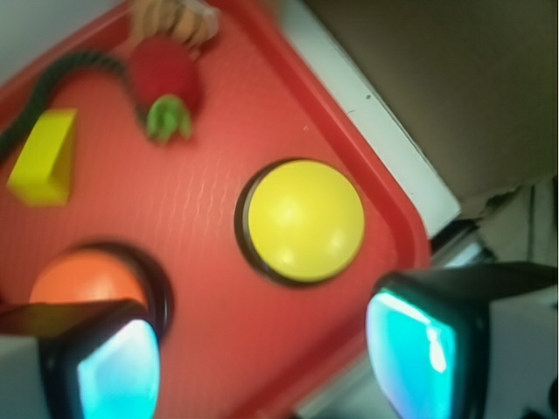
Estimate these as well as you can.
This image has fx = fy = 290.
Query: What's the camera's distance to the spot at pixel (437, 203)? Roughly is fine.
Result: 9 inches
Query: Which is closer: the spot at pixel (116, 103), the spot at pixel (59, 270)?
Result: The spot at pixel (59, 270)
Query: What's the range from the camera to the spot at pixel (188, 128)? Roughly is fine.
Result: 7 inches
